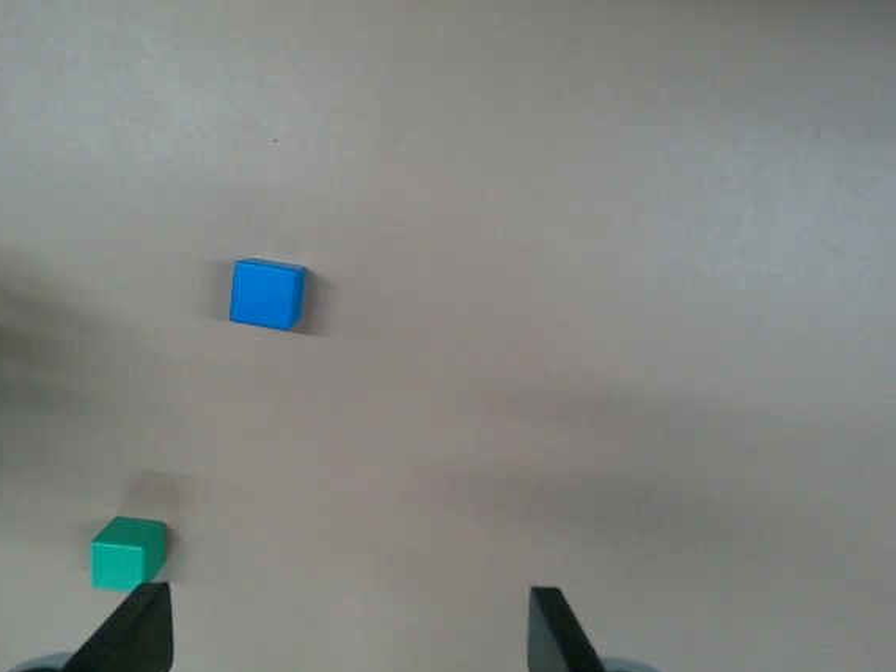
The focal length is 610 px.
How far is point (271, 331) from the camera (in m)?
0.55
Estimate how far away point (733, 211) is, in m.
0.52
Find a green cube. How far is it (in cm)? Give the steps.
Location: (129, 546)
Edge pixels: (91, 551), (163, 557)
Span in the image = √((163 − 91)² + (557 − 551)²) = 72 px
Physical span ≈ 6.4 cm
Distance = focal length × physical span / span in the image = 610 × 6.4 / 72 = 54.2 cm
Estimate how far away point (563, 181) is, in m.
0.51
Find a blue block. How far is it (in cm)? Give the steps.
Location: (269, 287)
Edge pixels: (231, 289), (301, 298)
Span in the image = √((301 − 231)² + (298 − 289)²) = 71 px
Physical span ≈ 5.6 cm
Distance = focal length × physical span / span in the image = 610 × 5.6 / 71 = 48.1 cm
